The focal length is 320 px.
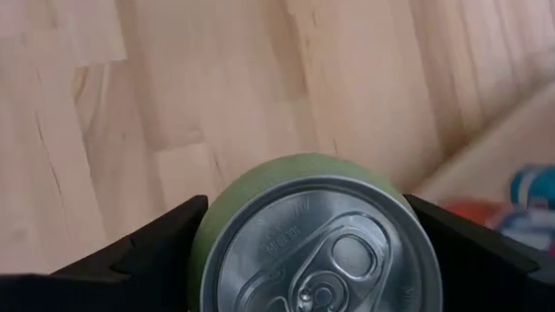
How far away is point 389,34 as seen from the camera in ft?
0.936

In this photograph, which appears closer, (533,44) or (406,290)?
(406,290)

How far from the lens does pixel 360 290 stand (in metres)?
0.077

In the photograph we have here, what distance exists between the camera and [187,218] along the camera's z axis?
0.283 ft

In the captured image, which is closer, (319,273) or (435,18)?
(319,273)

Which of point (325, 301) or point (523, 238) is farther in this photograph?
point (523, 238)

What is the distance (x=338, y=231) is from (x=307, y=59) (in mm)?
223

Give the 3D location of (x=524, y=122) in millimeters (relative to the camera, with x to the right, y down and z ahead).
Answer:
(193, -26, 247)

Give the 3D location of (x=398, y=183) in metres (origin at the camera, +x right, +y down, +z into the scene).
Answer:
(0.106, 0.024, 0.281)

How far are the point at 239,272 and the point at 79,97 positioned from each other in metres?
0.241

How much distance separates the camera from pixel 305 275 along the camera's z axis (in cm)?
7.6

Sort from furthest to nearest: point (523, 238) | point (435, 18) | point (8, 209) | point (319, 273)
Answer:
point (435, 18) > point (8, 209) > point (523, 238) > point (319, 273)

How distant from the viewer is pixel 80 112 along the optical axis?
0.250m

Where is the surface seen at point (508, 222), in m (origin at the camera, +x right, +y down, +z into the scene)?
(0.121, 0.035, 0.166)

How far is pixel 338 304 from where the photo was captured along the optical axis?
0.251ft

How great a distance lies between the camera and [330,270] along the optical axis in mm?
76

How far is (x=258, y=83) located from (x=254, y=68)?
1.3 cm

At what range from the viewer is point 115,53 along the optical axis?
255 millimetres

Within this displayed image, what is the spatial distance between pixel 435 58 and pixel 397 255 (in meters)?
0.267

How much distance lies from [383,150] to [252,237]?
22.9 cm

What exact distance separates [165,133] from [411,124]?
8.34 inches

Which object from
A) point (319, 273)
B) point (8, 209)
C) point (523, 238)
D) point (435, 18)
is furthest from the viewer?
point (435, 18)

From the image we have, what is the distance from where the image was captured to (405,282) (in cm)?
7.8
